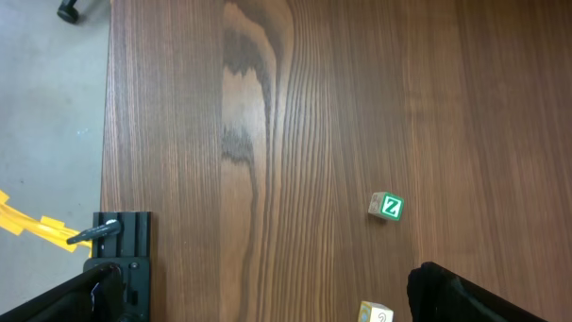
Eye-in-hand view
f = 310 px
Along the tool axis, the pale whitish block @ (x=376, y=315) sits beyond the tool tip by nineteen centimetres.
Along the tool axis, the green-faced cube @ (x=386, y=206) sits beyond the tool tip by twenty-seven centimetres.
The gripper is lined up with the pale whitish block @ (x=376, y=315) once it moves thirteen centimetres to the right and twenty-five centimetres down.
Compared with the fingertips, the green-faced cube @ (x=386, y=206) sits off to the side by fifteen centimetres to the right.
